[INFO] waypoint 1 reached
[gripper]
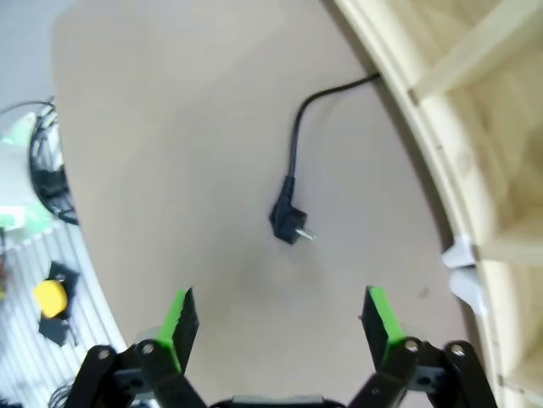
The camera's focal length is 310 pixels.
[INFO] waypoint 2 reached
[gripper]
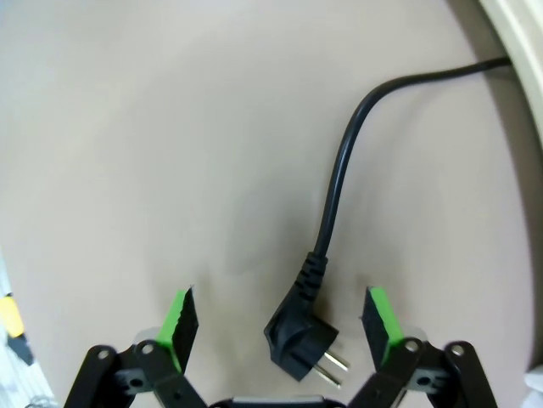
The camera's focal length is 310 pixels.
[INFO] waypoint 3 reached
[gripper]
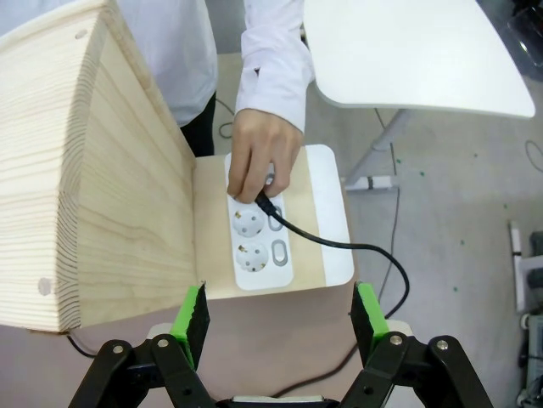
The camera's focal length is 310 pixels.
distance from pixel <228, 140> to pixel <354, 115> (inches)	26.3
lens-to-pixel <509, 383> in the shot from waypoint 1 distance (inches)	10.2
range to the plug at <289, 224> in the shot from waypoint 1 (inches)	12.0
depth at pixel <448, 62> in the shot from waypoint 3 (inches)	22.2
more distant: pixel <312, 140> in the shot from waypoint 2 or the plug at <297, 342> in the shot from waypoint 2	pixel <312, 140> in the shot from waypoint 2
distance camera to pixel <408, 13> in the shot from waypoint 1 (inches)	11.9
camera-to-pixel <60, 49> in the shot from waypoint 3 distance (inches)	5.2
